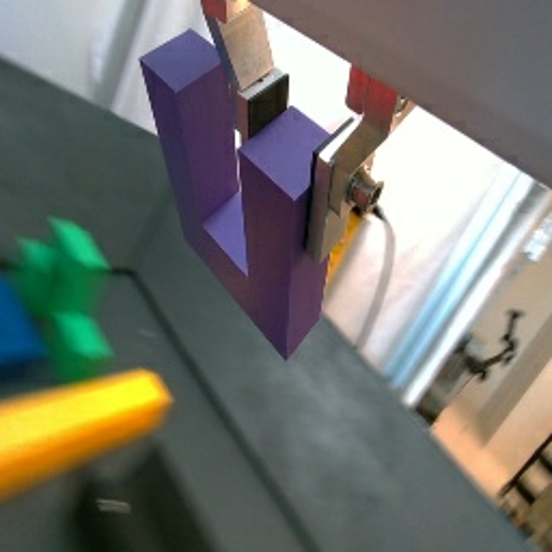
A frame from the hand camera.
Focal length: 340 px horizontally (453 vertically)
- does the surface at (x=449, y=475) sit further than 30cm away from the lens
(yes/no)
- Yes
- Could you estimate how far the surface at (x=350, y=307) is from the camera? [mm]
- Roughly 631mm from the viewpoint.
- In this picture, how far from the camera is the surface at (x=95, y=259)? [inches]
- Approximately 15.0in.
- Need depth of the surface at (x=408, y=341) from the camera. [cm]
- 55.5cm or so.
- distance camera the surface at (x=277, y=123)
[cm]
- It's about 13.3cm away.
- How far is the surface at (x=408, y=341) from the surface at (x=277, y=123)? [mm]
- The distance is about 495mm.
